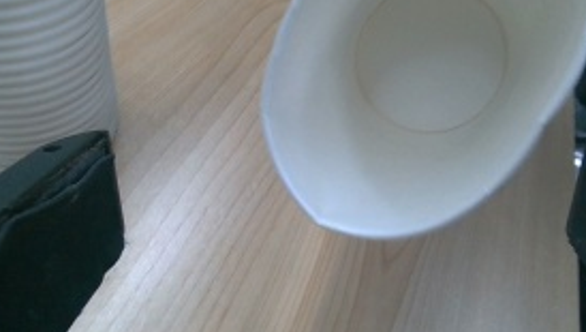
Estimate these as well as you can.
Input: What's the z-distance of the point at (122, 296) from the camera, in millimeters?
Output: 189 millimeters.
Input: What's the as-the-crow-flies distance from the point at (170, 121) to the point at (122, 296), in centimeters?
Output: 9.6 centimeters.
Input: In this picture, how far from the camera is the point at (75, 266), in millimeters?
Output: 82 millimeters.
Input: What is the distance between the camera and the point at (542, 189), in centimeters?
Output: 27.5 centimeters.
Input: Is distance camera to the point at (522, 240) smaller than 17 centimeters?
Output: No.
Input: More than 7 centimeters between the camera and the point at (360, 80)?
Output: Yes.
